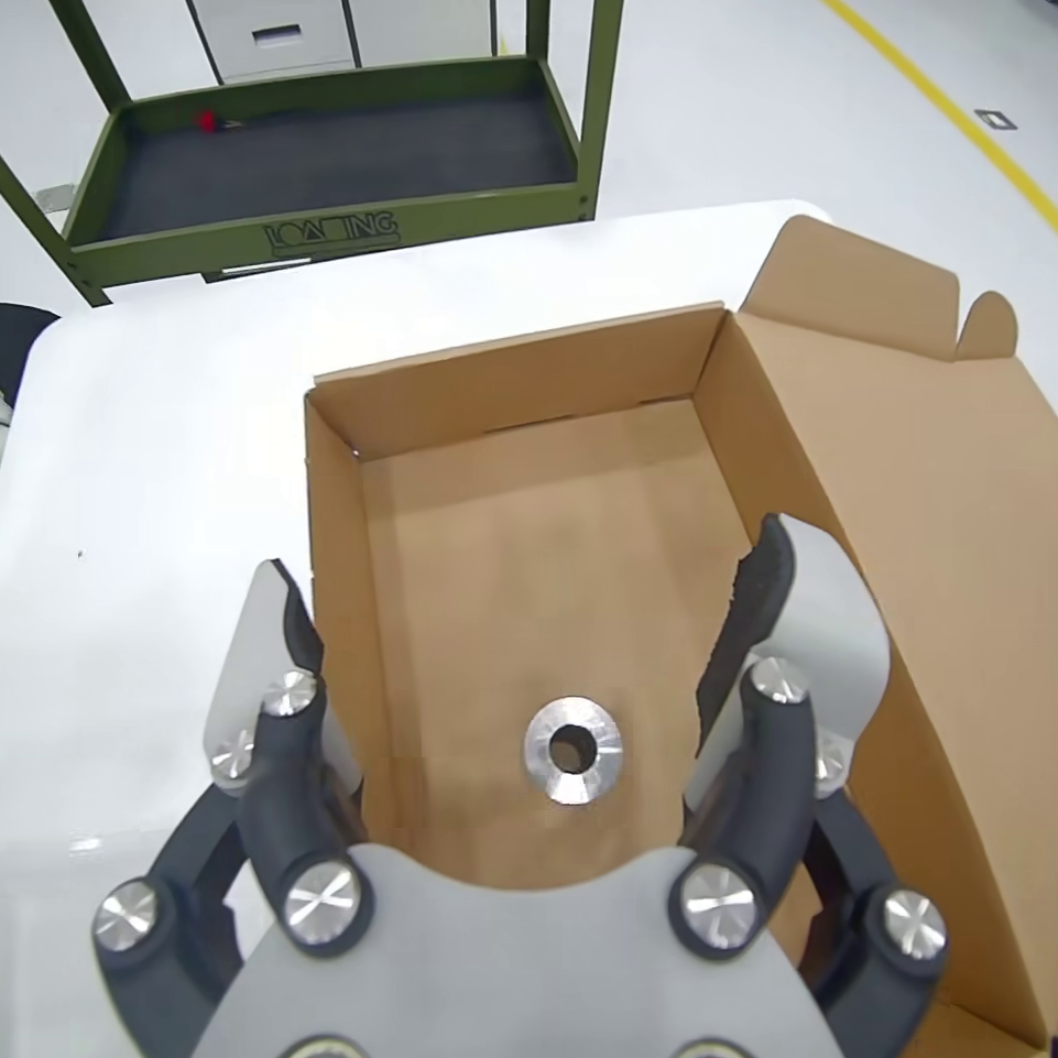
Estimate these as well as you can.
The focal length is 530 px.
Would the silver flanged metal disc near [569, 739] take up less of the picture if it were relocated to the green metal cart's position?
yes
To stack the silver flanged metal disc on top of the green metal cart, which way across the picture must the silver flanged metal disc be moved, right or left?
left
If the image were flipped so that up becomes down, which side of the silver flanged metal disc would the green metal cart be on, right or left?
left
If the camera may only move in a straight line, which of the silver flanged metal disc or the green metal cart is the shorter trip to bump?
the silver flanged metal disc
